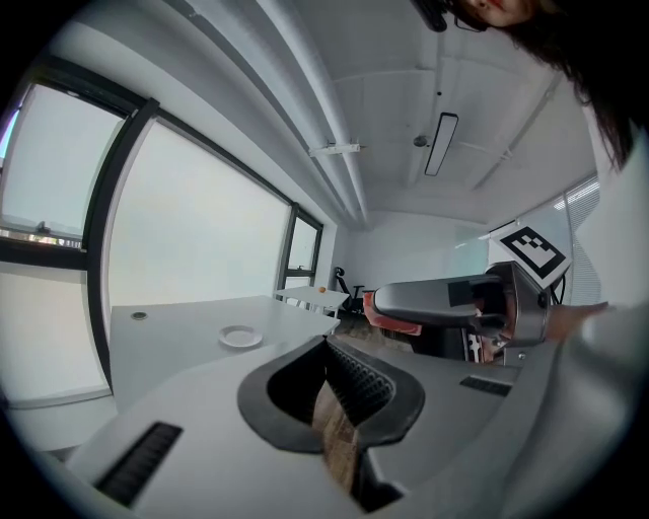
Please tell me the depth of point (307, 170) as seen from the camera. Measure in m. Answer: Approximately 1.44 m
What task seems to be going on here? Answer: Someone seems to be using a hand-held gripper near a table with a white plate on it, though the exact task isn't clear.
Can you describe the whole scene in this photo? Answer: This is a fisheye view of a bright room with white walls, pipes along the ceiling and large dark-framed windows with pale shades. Light-coloured tables stand on the left, one with a round white dish on it, and a grey and black gripper fills the bottom of the view. On the right is another grey device with a black-and-white square marker on it, and part of a person's face and dark hair shows at the top right.
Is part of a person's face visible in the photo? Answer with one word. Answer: Yes
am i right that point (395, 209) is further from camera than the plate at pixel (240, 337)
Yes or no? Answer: Yes
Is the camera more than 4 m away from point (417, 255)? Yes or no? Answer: No
